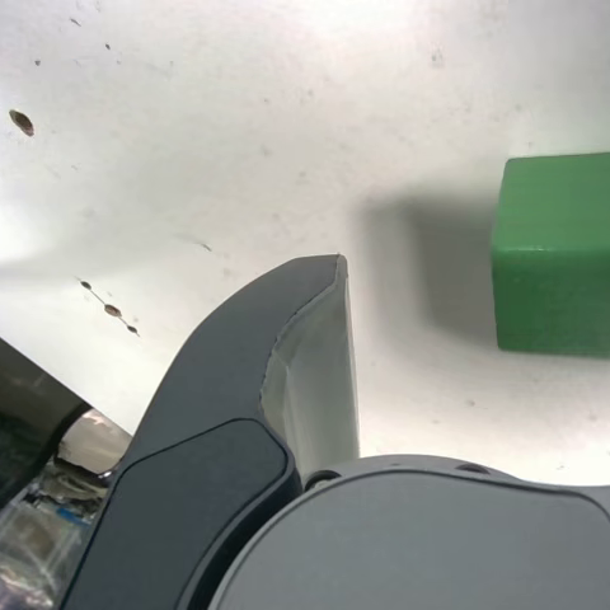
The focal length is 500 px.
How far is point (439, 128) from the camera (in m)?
0.14
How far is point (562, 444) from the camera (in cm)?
23.7
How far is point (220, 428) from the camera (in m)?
0.08
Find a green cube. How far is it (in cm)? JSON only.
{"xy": [587, 253], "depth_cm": 10.6}
